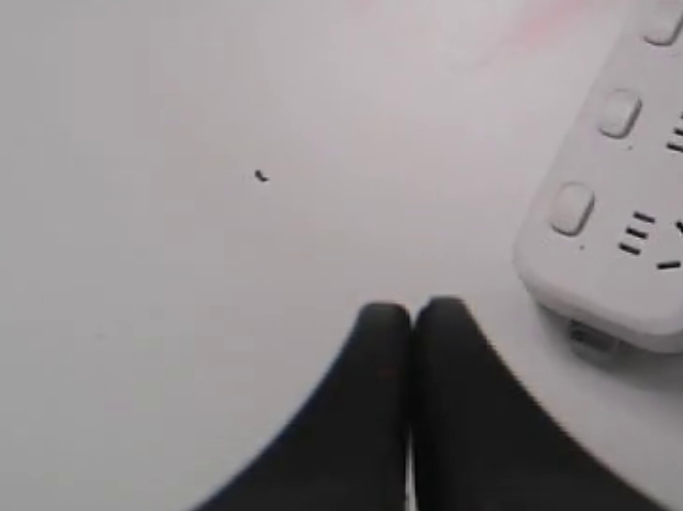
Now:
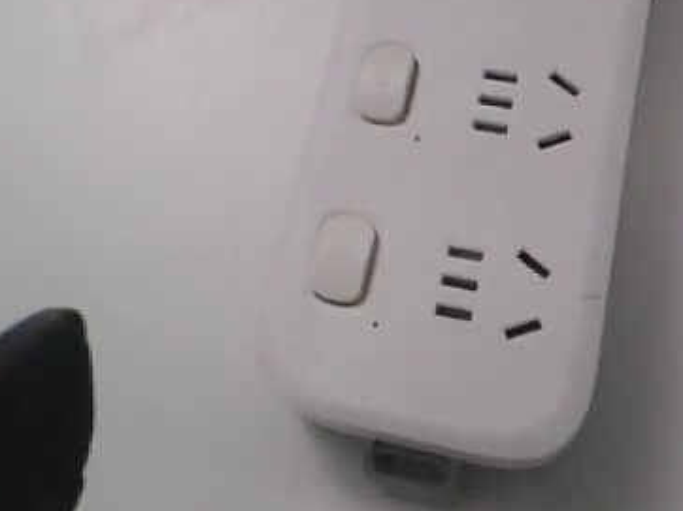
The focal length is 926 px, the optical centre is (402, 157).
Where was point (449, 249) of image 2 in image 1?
[634, 213]
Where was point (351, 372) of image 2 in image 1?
[563, 270]
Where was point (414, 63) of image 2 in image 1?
[638, 103]
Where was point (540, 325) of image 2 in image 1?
[680, 264]
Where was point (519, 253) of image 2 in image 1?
[677, 222]
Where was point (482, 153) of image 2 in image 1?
[668, 162]
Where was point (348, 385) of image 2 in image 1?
[560, 276]
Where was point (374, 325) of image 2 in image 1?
[581, 248]
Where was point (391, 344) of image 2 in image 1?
[589, 259]
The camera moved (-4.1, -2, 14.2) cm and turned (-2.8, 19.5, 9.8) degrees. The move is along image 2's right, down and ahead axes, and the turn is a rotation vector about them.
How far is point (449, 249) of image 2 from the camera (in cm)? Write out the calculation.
In image 1: (634, 213)
Lens distortion: small
With the camera's turn undone = (634, 213) rotated by (2.8, -19.5, -9.8) degrees = (317, 154)
Disparity in x = 317 − 449 = -132 px
Pixels from centre = 317 − 402 = -85 px
Depth = (focal length × move right − pixels from centre × move ahead) ÷ disparity = (926 × (-4.1) − (-85) × 14.2) ÷ (-132) = (-3796.6 − (-1207)) ÷ (-132) = -2589.6 ÷ (-132) = 19.6 cm
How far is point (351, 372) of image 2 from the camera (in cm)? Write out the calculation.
In image 1: (563, 270)
Lens distortion: small
With the camera's turn undone = (563, 270) rotated by (2.8, -19.5, -9.8) degrees = (259, 222)
Disparity in y = 222 − 372 = -150 px
Pixels from centre = 222 − 157 = 65 px
Depth = (focal length × move down − pixels from centre × move ahead) ÷ disparity = (926 × (-2) − 65 × 14.2) ÷ (-150) = (-1852 − 923) ÷ (-150) = -2775 ÷ (-150) = 18.5 cm
